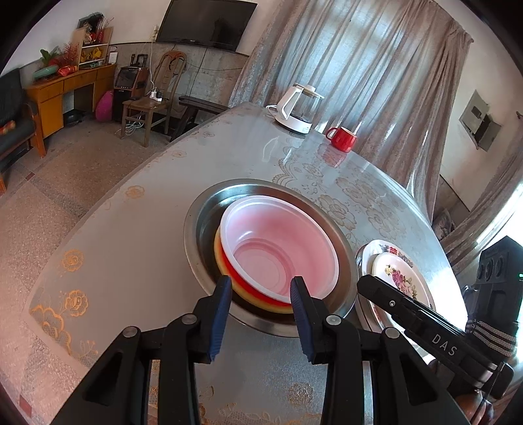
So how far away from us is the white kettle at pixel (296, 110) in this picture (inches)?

23.0 in

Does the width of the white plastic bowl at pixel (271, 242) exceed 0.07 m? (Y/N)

Y

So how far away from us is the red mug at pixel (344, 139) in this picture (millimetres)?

690 mm

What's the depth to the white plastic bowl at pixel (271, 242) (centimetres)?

20.7 cm

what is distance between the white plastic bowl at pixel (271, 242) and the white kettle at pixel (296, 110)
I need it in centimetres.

57.0 cm

